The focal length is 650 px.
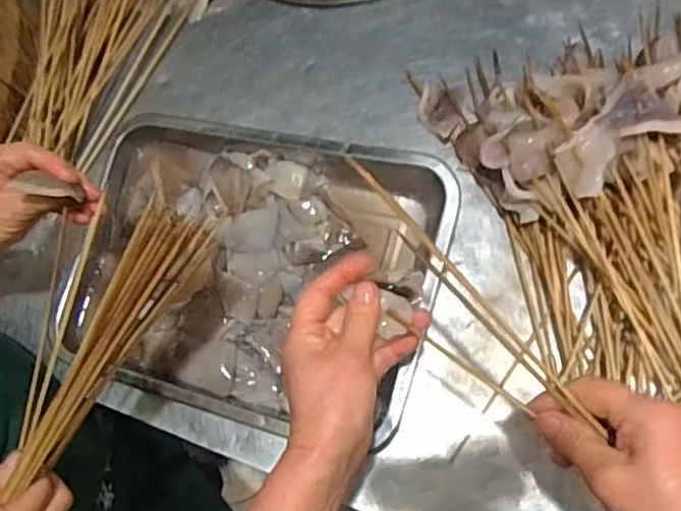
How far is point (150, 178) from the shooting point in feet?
2.13

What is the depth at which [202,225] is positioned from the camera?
609mm

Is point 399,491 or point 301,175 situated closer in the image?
point 399,491

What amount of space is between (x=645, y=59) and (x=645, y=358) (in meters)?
0.23

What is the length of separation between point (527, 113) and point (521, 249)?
11.0cm

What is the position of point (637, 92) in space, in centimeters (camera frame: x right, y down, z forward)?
(21.1, -11.4, 52.5)

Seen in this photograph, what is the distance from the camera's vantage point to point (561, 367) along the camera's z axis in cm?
55.8

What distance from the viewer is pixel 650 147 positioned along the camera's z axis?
53.8 cm

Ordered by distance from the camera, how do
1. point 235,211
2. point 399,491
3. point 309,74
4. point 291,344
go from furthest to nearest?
point 309,74
point 235,211
point 399,491
point 291,344

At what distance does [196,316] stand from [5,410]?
18.7cm

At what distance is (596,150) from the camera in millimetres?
536

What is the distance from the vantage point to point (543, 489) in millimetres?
535

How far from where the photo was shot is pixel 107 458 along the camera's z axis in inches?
25.71

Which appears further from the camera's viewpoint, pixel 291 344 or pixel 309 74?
pixel 309 74

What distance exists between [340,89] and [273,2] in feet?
0.38

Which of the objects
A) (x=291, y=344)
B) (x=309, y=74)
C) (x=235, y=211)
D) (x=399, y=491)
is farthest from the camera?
(x=309, y=74)

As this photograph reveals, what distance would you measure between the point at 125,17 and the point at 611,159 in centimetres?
50.0

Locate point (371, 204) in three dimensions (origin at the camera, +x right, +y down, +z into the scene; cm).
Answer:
(2.4, -4.4, 60.3)

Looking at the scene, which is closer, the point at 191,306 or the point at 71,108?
the point at 191,306

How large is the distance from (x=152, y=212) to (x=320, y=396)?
1.069ft

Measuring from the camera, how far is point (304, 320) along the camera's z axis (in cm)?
43.7

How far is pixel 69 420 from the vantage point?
1.655 feet

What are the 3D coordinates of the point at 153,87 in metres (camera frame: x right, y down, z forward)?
(-0.200, -0.175, 0.695)
